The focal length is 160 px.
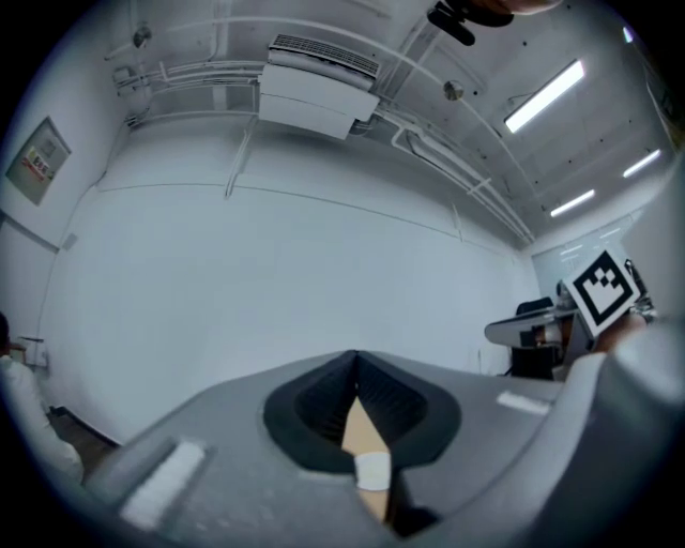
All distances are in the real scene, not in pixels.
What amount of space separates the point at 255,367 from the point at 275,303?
1.251 feet

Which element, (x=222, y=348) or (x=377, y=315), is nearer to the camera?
(x=222, y=348)

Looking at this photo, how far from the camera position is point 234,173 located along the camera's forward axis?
990mm

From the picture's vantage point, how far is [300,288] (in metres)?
0.967

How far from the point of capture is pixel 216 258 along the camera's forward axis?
828 mm

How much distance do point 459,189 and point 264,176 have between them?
2.937 metres

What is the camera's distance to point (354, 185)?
1.395m

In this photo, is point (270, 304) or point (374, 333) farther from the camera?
point (374, 333)

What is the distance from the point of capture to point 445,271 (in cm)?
150.4

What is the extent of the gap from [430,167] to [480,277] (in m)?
1.732

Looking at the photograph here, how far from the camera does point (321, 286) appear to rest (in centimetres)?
101.9

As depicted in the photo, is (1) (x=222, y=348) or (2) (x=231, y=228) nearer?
(1) (x=222, y=348)

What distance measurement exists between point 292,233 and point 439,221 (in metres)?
1.675

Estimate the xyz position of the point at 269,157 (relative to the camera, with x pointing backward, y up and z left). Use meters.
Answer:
(-1.170, 1.019, 0.672)

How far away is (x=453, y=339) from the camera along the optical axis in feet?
4.267

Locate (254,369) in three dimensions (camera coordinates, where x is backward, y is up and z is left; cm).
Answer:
(-73.7, -52.9, 49.8)

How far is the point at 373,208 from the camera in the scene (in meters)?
1.382

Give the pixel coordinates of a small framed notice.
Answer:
[32,161]
